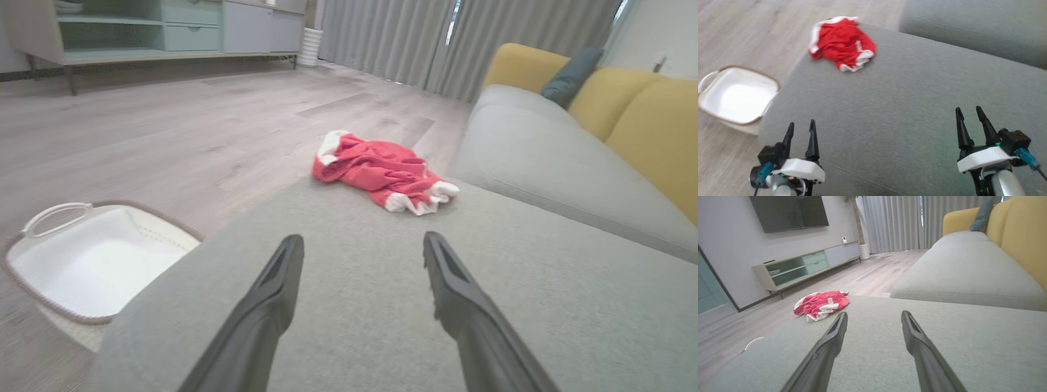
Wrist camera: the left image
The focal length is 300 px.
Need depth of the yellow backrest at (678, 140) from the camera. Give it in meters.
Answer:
0.884
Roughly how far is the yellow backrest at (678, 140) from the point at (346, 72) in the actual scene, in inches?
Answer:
129.3
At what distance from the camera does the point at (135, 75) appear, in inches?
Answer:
77.4
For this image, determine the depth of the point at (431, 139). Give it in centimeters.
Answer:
201.7
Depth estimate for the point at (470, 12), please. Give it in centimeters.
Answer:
329.2
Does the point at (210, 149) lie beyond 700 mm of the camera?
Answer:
yes
